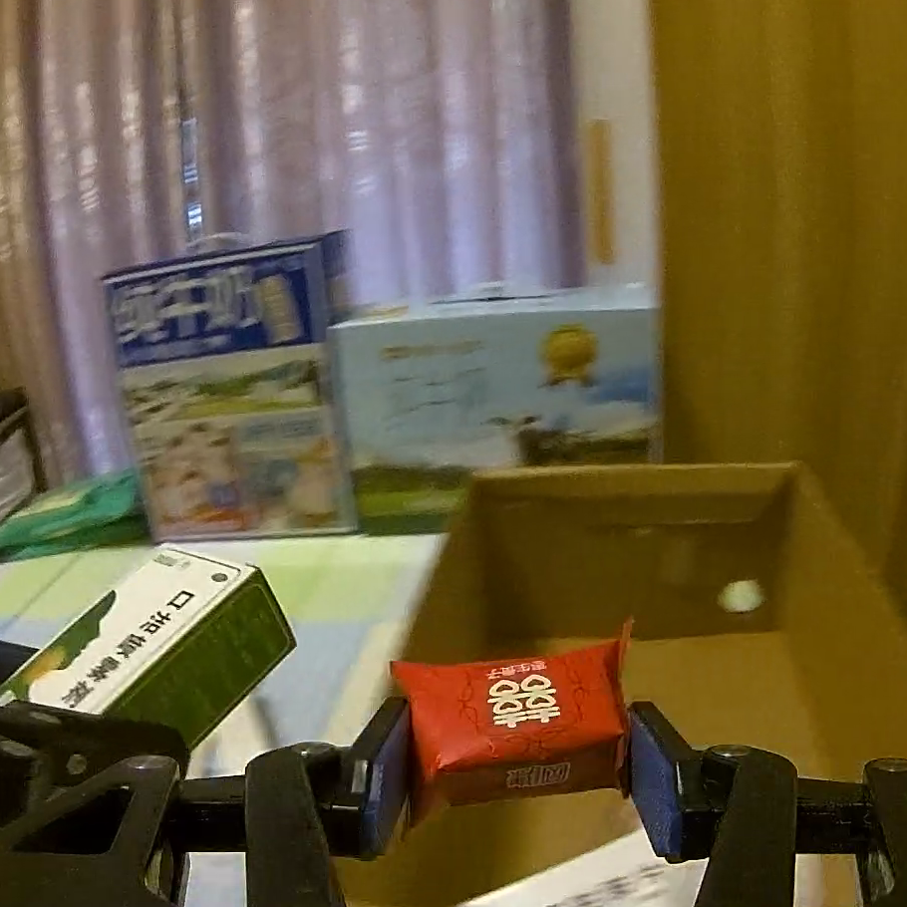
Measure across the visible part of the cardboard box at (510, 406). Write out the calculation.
Actual span ≈ 27.0 cm
Endpoints: (347, 429), (656, 387)
Span in the image = √((656 - 347)² + (429 - 387)²) = 312 px
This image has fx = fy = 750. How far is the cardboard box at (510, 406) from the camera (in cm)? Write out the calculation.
Depth = focal length × actual span / span in the image = 750 × 27.0 / 312 = 64.9 cm
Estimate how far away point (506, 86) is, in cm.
128.6
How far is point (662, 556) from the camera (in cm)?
48.3
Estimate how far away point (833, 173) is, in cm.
65.3
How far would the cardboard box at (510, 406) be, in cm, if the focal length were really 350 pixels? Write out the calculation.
Depth = focal length × actual span / span in the image = 350 × 27.0 / 312 = 30.3 cm
